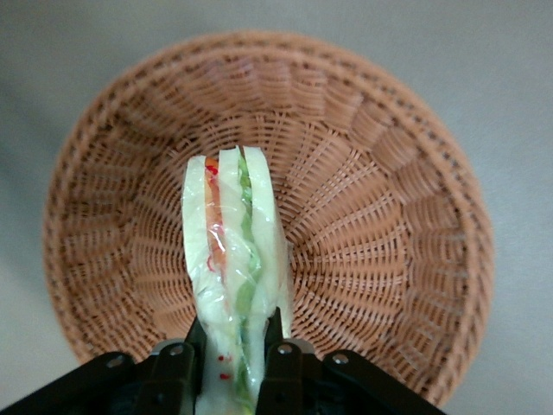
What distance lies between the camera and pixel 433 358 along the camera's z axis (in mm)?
212

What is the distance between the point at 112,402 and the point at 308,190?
17.0cm

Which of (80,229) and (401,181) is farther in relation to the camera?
(80,229)

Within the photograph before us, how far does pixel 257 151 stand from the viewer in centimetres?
16.9

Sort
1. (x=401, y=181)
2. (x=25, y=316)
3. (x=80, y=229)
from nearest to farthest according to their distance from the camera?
1. (x=401, y=181)
2. (x=80, y=229)
3. (x=25, y=316)

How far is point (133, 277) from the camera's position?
0.276 metres

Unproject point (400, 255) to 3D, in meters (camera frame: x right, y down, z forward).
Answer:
(0.086, 0.031, 0.236)

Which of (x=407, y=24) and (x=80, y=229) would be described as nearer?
(x=407, y=24)

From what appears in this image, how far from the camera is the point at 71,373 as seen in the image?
102 millimetres

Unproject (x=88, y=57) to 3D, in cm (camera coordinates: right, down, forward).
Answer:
(-14.9, -12.1, 26.0)

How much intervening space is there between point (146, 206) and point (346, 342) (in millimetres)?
186

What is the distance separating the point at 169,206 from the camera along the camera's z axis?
25.7 centimetres

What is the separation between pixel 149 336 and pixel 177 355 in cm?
18.5

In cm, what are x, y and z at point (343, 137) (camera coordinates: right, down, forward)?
(4.4, -5.1, 22.9)

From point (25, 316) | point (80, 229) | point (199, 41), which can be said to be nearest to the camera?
point (199, 41)

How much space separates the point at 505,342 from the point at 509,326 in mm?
14

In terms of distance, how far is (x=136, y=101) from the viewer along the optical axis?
20.9 cm

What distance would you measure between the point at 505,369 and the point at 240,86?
280mm

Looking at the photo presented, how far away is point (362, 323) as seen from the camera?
24.8 cm

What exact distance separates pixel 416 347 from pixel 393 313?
0.090 feet

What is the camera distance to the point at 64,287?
0.781 feet

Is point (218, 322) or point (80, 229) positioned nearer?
point (218, 322)

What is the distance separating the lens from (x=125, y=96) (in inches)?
8.02
